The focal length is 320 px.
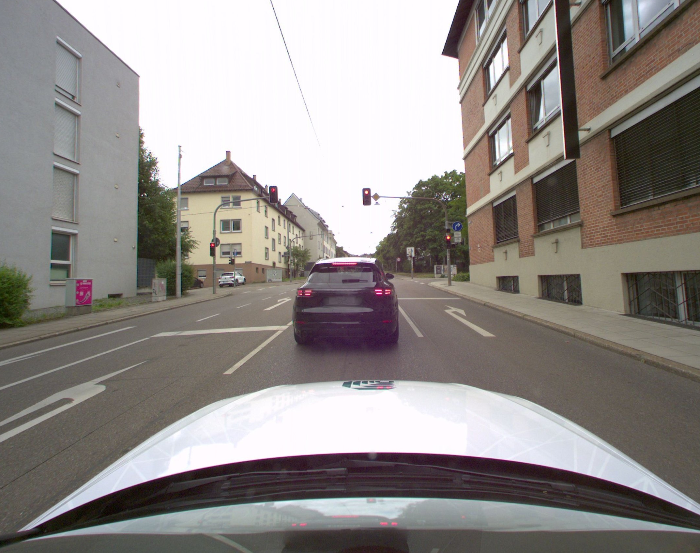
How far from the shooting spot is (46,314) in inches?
424

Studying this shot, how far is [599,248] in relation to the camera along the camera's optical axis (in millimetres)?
8379

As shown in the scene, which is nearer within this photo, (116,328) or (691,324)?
(691,324)

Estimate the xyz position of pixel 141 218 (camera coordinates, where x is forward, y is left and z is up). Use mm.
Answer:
(19455, 12437, 3453)

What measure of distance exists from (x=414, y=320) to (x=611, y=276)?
5295mm

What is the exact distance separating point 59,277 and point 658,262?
20.8 m

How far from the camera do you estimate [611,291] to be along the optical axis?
804 cm

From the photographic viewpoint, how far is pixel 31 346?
7704mm

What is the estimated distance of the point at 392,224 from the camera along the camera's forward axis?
60714mm

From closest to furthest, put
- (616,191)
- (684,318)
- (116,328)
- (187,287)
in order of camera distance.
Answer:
(684,318) < (616,191) < (116,328) < (187,287)

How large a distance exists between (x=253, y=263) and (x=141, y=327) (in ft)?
97.2

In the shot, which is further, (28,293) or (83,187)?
(83,187)

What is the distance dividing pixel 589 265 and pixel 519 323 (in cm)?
317

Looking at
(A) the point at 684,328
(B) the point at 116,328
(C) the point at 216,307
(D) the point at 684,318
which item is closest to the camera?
(A) the point at 684,328

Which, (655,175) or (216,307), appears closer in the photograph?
(655,175)

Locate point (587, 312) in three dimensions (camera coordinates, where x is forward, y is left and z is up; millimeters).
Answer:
(8097, -6283, -915)

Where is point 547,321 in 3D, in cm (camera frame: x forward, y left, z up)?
(740, -473, -106)

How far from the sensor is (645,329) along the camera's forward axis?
6.05 m

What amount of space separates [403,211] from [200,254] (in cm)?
2693

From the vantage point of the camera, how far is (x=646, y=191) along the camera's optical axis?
702 cm

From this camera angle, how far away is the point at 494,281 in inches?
617

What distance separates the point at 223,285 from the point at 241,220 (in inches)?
351

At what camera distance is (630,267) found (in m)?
7.41
